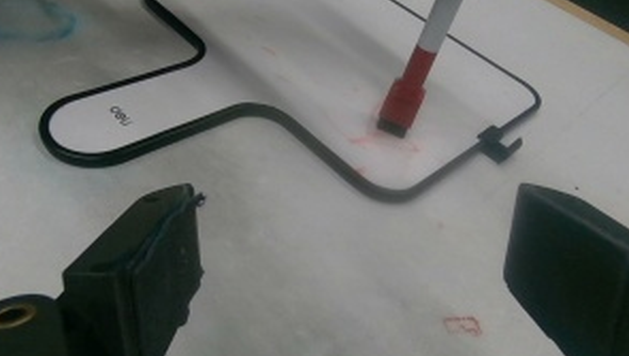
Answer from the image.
Distance of the board at (293, 41) relative to the point at (203, 124)? I need it in cm. Don't use digits. Nine centimetres
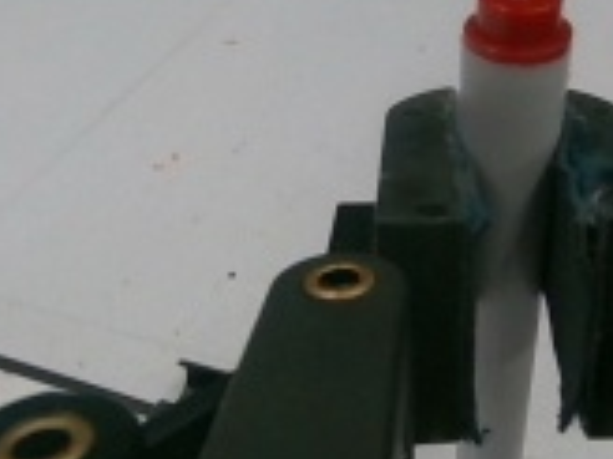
Distance of the marker at (498, 307) relative to the point at (588, 54)? I need it in cm. Don't use digits. Twenty-two centimetres
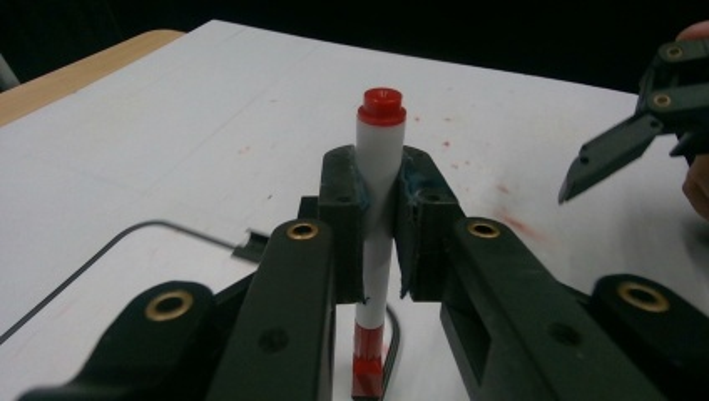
Distance of the point at (462, 281) relative to the red whiteboard marker at (378, 151)? I need it in cm. Don't use digits. Four centimetres
